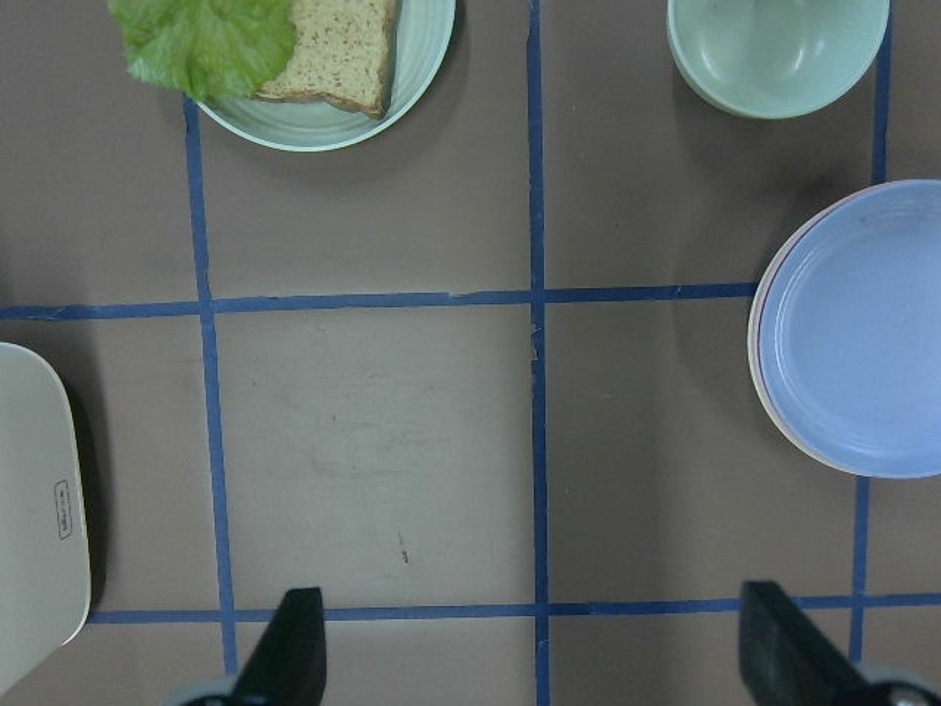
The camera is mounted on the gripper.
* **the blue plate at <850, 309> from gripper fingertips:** 42 cm
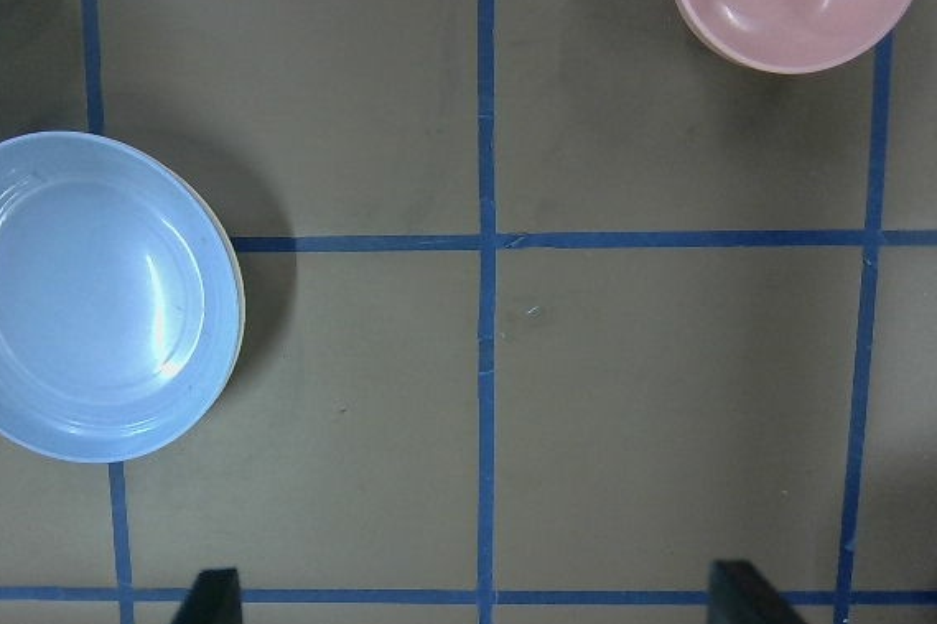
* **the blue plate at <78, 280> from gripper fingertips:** 40 cm
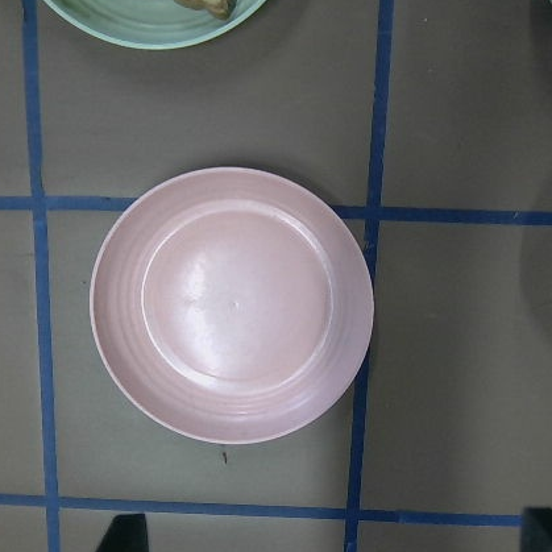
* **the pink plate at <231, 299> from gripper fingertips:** 31 cm
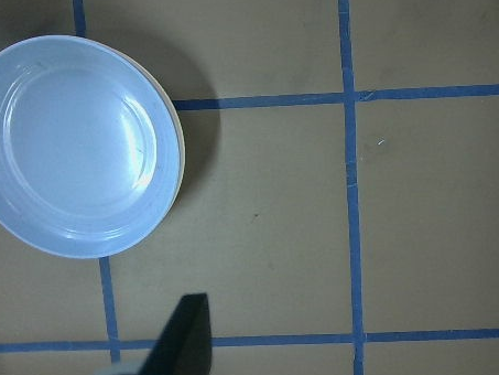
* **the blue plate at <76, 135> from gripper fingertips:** 41 cm
